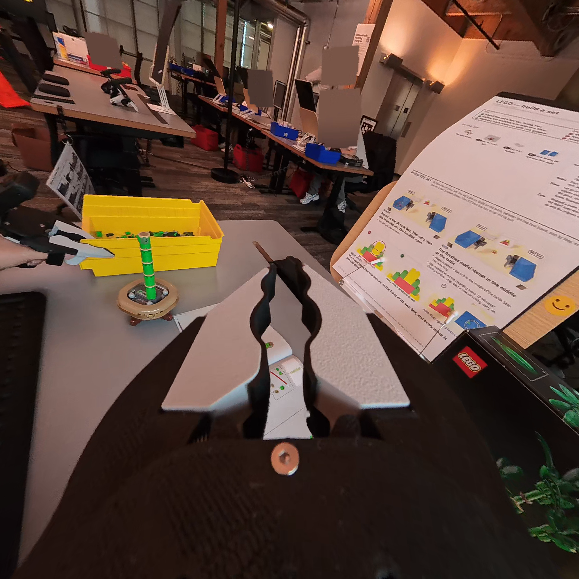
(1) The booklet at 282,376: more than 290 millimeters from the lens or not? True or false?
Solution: True.
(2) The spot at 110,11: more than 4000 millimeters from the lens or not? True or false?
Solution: True.
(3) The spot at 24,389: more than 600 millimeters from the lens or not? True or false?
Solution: False.
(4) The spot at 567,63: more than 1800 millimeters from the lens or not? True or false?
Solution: True.
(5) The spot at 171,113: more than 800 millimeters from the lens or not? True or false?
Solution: True.
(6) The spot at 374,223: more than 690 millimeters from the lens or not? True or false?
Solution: False.
